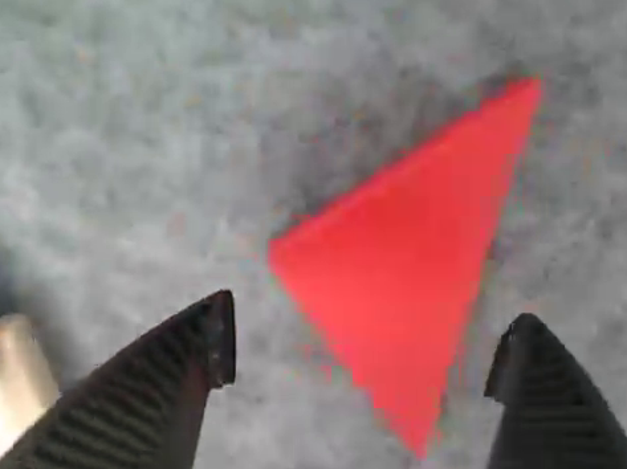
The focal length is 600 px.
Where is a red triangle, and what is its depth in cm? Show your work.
Location: (407, 244)
Edge pixels: (314, 216), (481, 269)
Size in pixels = sqrt((481 - 314)**2 + (269 - 216)**2) = 175 px
Actual size ~ 3.9 cm
Distance = focal length * actual size / size in pixels = 600 * 3.9 / 175 = 13.4 cm
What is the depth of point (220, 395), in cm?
15.8
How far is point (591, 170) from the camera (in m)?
0.137
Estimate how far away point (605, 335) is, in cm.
15.2
